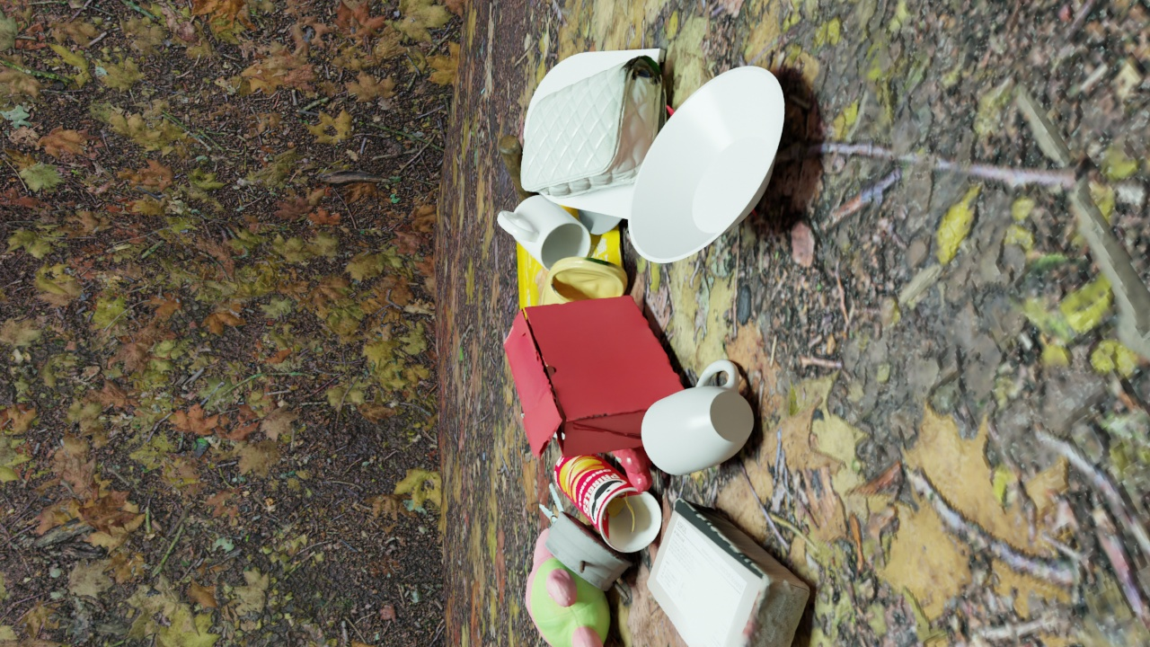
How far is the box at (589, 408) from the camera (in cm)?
91.6
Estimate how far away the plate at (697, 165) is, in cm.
67.4
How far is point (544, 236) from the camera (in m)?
1.037
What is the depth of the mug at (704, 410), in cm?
71.5
